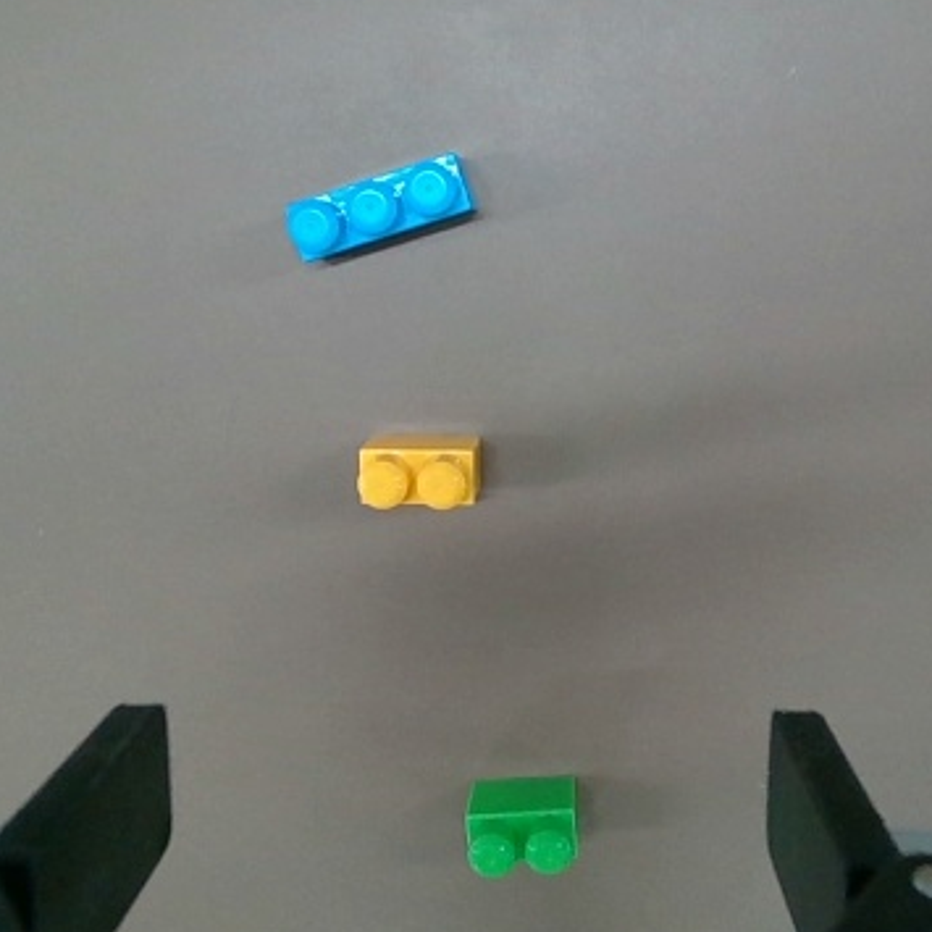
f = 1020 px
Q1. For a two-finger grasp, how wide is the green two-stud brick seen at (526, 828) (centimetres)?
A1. Best guess: 6.4 cm.

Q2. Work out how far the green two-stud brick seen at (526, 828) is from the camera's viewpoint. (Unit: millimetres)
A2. 574 mm, roughly.

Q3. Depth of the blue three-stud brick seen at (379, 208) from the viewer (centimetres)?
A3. Close to 52.6 cm.

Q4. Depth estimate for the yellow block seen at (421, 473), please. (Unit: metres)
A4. Estimated at 0.545 m.

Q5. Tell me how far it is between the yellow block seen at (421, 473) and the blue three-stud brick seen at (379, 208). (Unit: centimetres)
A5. It's about 14.2 cm.

